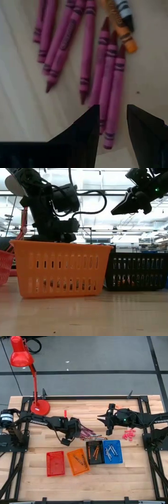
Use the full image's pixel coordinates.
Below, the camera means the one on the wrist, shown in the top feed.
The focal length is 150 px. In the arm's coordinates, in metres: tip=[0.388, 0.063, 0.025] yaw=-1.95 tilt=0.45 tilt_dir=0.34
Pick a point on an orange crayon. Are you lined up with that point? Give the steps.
Orange crayon: at (120, 28)
Going straight down, the gripper lands at: (121, 107)
Offset right in the image ≈ 0.000 m
Offset up in the image ≈ 0.066 m
Image right, in the arm's axes = (cos(yaw), sin(yaw)) = (cos(-1.95), sin(-1.95)) = (-0.370, -0.929)
Image up, in the arm's axes = (-sin(yaw), cos(yaw)) = (0.929, -0.370)
Move = offset right × image right + offset up × image up = 0.000 × (-0.370, -0.929) + 0.066 × (0.929, -0.370) = (0.061, -0.024) m
Goal = tip + move = (0.388, 0.063) + (0.061, -0.024) = (0.449, 0.039) m
Length of the move = √(0.061² + (-0.024)²) = 0.066 m
Lined up (within 0.02 m)? 0.066 ≥ 0.02, so no
